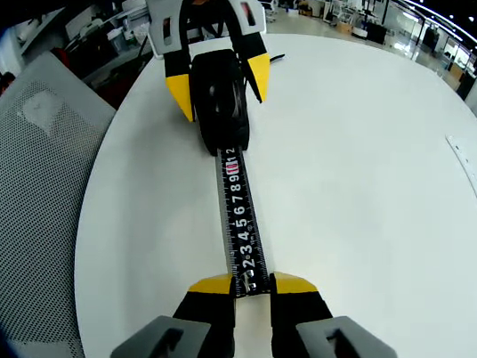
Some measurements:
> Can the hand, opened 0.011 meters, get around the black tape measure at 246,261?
No.
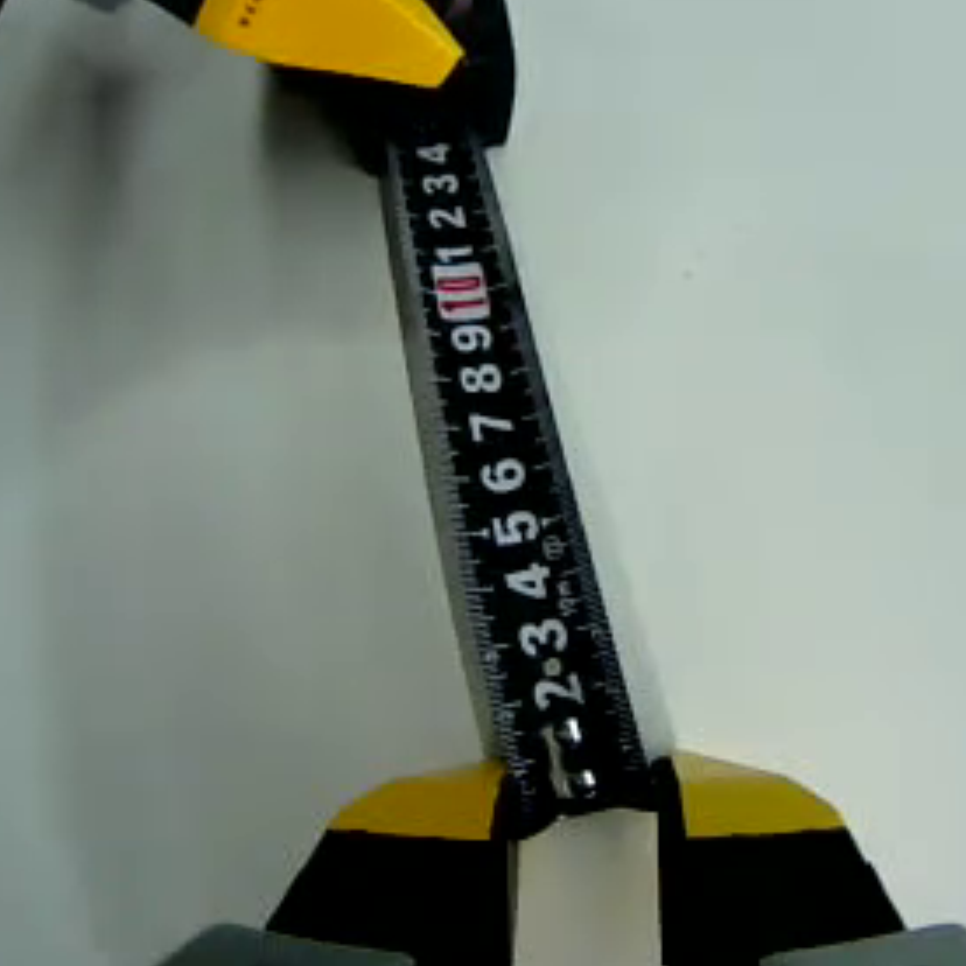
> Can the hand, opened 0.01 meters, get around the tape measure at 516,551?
No.
